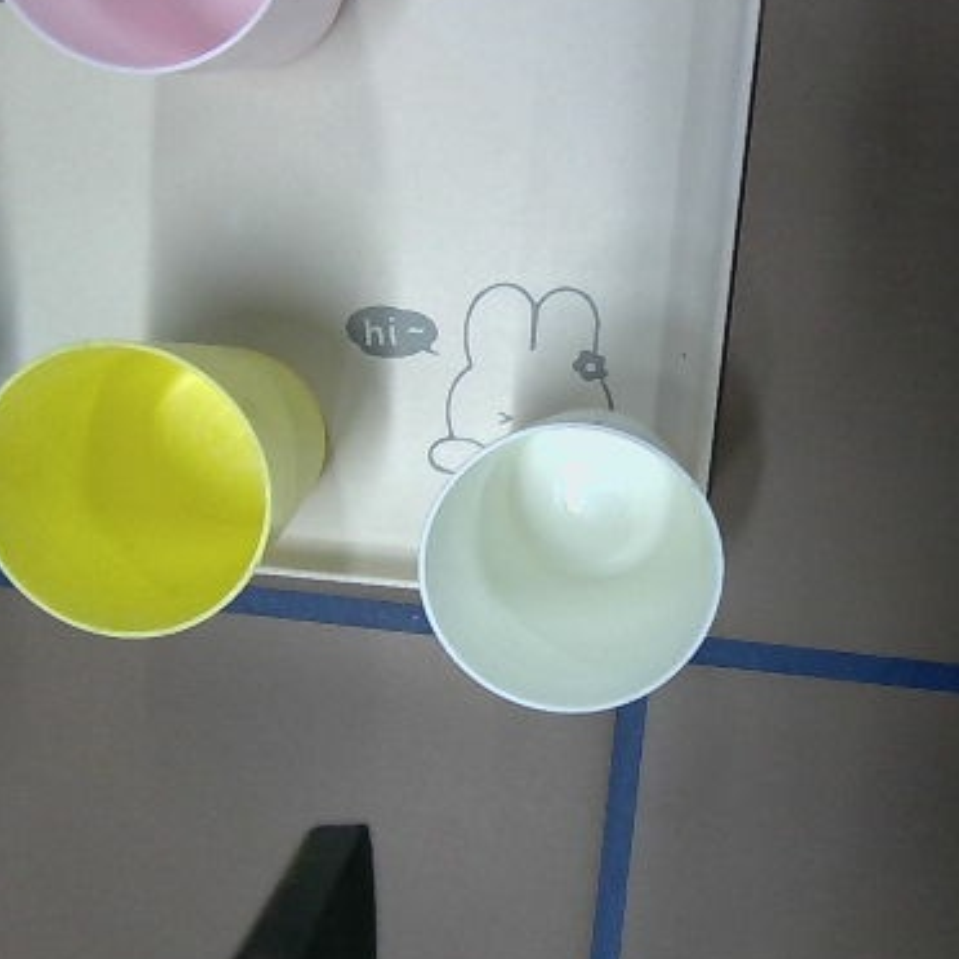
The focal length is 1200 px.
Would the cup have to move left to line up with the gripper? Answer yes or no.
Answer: no
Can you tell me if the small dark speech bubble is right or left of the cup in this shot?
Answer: right
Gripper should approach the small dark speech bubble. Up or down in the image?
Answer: up
